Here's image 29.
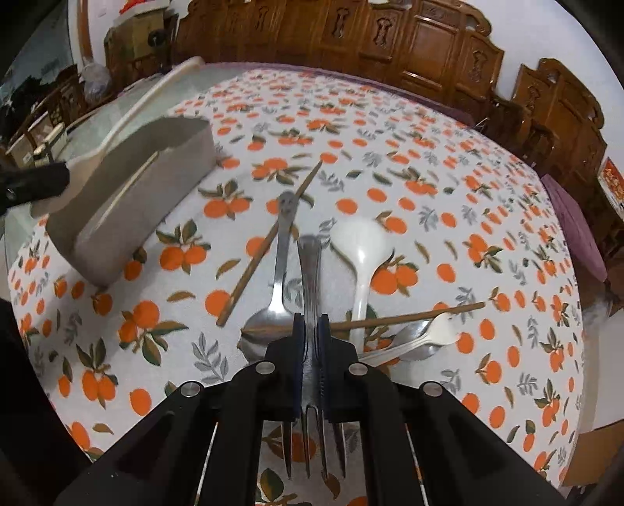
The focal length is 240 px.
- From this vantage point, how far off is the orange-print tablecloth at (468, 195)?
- approx. 26.7 centimetres
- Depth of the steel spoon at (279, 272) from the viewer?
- approx. 18.5 centimetres
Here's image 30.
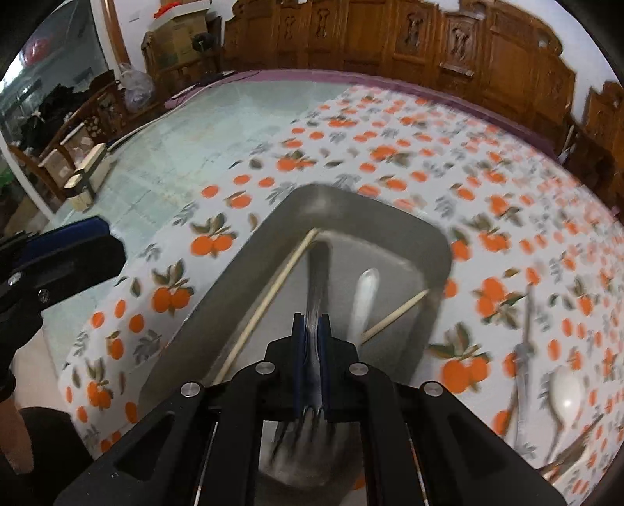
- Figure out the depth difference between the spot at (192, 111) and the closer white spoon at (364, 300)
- approx. 31.5 centimetres
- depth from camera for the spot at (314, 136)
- approx. 31.8 centimetres
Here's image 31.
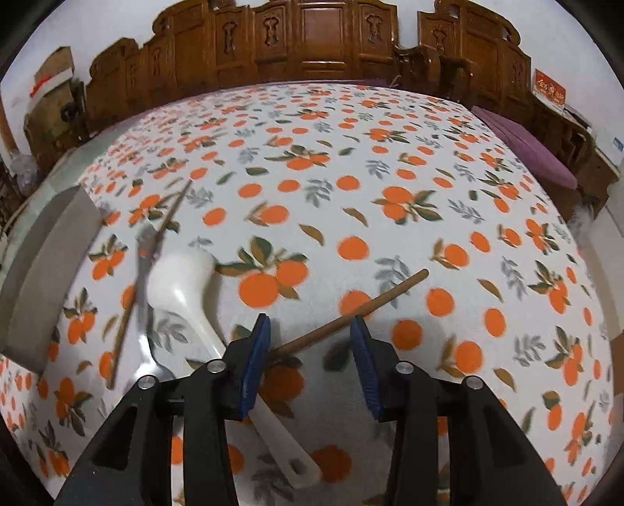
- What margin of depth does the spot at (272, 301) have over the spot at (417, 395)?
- approx. 7.8 centimetres
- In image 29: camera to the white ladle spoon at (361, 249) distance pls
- approx. 18.5 centimetres
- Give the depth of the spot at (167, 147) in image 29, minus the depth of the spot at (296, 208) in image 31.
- 8.2 centimetres
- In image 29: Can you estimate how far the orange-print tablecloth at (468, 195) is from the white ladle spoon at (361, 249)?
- approx. 21.1 centimetres
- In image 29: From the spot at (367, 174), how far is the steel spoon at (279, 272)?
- approx. 16.2 centimetres
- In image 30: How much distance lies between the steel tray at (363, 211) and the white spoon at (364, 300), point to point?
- approx. 6.7 centimetres
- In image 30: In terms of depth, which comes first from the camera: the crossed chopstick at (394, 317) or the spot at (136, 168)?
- the crossed chopstick at (394, 317)
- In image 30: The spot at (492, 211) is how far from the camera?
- approx. 21.9 centimetres
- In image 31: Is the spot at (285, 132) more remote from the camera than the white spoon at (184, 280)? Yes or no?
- yes
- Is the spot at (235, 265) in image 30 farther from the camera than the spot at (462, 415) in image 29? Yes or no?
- yes
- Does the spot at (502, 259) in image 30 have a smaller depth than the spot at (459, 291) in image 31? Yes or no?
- no
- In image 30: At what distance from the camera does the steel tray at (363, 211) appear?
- approx. 17.5 centimetres
